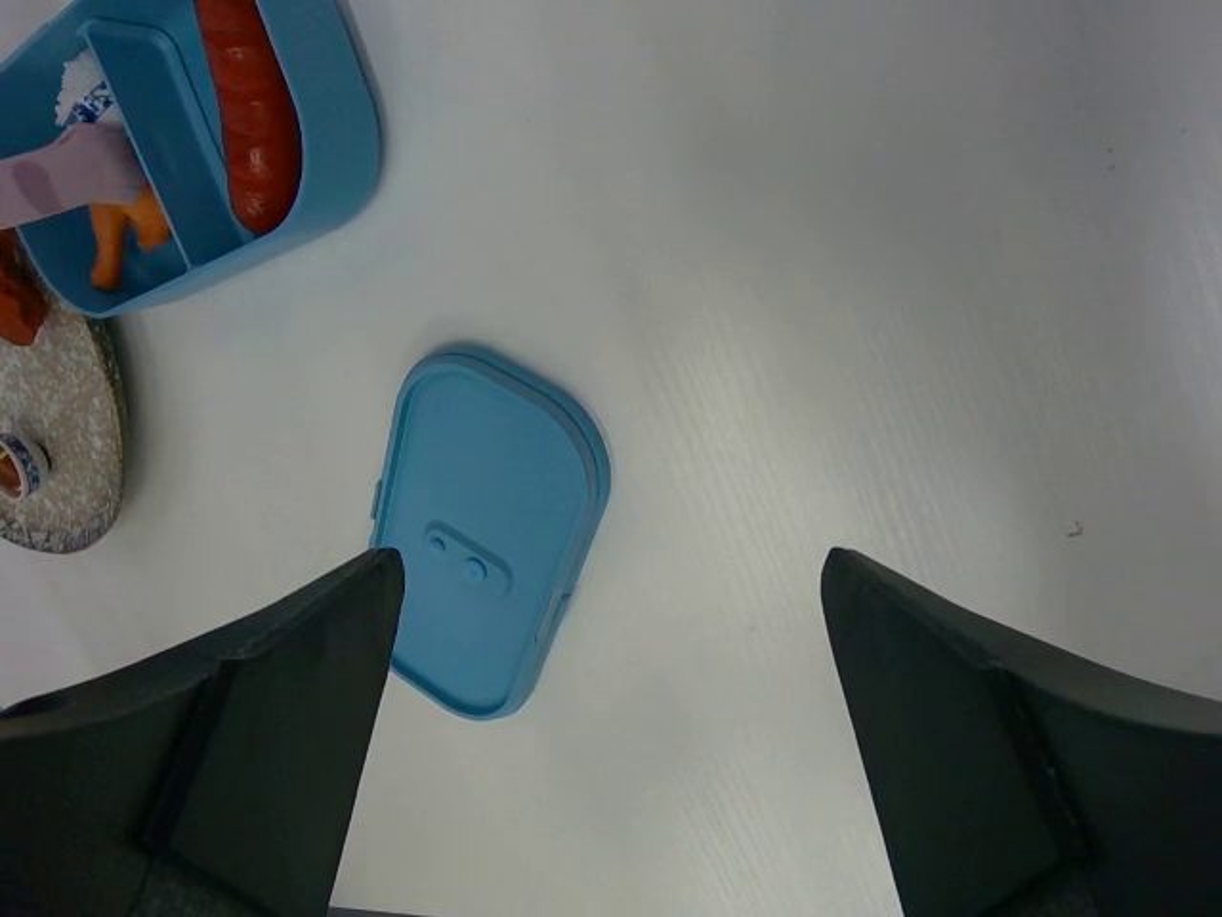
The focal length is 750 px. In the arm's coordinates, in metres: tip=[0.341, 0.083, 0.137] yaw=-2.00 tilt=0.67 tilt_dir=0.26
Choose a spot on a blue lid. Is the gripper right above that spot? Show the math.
Blue lid: at (493, 486)
Where the gripper would land: (778, 403)
Offset right in the image: about -0.115 m
Offset up in the image: about -0.048 m
Image right, in the arm's axes = (cos(yaw), sin(yaw)) = (cos(-2.00), sin(-2.00)) = (-0.416, -0.909)
Image up, in the arm's axes = (-sin(yaw), cos(yaw)) = (0.909, -0.416)
Move = offset right * image right + offset up * image up = -0.115 * (-0.416, -0.909) + (-0.048) * (0.909, -0.416) = (0.004, 0.125) m
New position = tip + move = (0.341, 0.083) + (0.004, 0.125) = (0.345, 0.208) m
Distance to move = sqrt(0.004^2 + 0.125^2) = 0.125 m
Lined up (within 0.02 m)? 0.125 >= 0.02, so no
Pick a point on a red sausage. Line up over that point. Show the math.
Red sausage: at (260, 134)
Where the gripper would land: (778, 403)
Offset right in the image: about -0.191 m
Offset up in the image: about 0.088 m
Image right, in the arm's axes = (cos(yaw), sin(yaw)) = (cos(-2.00), sin(-2.00)) = (-0.416, -0.909)
Image up, in the arm's axes = (-sin(yaw), cos(yaw)) = (0.909, -0.416)
Move = offset right * image right + offset up * image up = -0.191 * (-0.416, -0.909) + 0.088 * (0.909, -0.416) = (0.159, 0.137) m
New position = tip + move = (0.341, 0.083) + (0.159, 0.137) = (0.500, 0.220) m
Distance to move = sqrt(0.159^2 + 0.137^2) = 0.210 m
Lined up already (within 0.02 m)? 0.210 >= 0.02, so no
